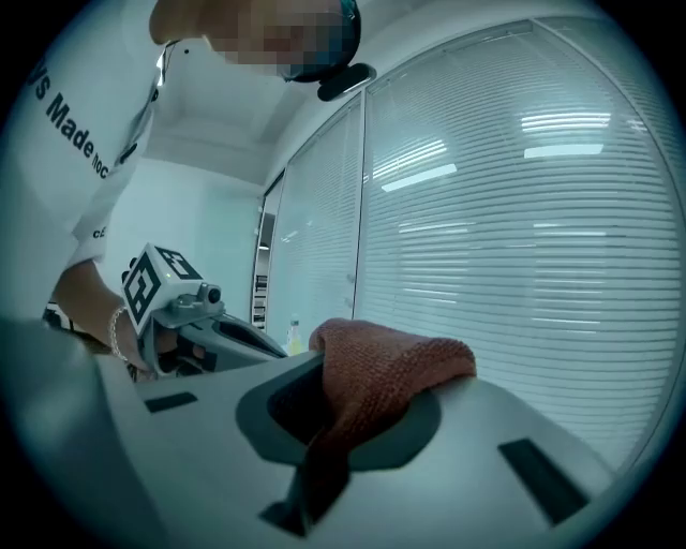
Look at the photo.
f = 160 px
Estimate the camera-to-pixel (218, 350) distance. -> 0.107 m
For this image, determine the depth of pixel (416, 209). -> 0.463 m
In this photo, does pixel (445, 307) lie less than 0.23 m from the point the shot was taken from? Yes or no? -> no
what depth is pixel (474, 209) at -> 0.334 m
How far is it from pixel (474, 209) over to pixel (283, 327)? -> 1.263 m
